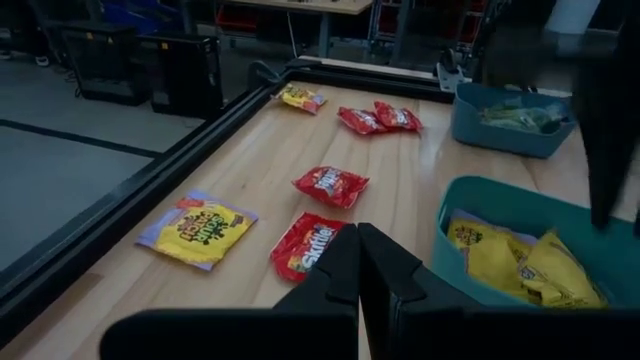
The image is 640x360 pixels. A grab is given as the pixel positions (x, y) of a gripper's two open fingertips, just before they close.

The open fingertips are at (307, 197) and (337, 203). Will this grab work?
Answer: No

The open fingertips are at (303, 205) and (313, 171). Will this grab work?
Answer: Yes

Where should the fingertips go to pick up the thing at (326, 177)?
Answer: [[282, 190], [363, 210]]

